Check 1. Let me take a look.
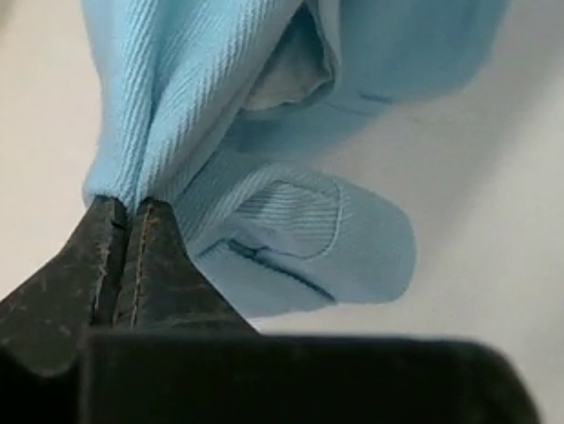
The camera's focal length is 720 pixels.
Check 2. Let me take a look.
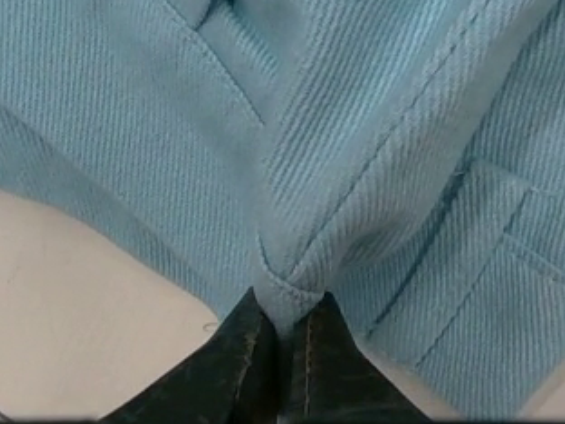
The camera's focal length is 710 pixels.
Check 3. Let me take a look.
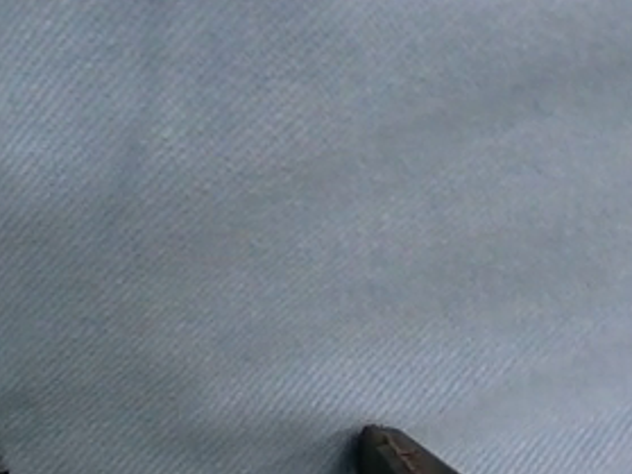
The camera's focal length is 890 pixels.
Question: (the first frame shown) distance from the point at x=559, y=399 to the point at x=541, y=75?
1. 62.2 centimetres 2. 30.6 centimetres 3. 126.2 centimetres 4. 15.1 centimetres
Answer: 4.

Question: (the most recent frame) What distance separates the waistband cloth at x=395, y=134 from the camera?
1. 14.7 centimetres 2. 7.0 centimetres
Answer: 1.

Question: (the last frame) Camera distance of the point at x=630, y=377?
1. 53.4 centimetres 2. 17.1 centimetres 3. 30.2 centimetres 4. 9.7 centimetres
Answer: 2.

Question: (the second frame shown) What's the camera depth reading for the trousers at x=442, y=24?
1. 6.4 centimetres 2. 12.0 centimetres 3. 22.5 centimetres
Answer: 2.

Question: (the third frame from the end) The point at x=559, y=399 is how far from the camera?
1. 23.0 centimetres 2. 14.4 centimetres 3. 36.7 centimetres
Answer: 3.

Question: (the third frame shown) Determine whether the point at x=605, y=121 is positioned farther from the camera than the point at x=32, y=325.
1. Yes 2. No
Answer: 1.

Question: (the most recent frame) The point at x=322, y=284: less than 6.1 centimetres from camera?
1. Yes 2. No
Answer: 2.

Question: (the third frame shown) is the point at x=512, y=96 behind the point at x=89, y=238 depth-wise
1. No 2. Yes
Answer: 2.

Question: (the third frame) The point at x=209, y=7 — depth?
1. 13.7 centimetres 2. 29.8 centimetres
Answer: 1.

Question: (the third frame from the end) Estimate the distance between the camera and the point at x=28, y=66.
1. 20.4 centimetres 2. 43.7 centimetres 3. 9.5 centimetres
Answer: 2.

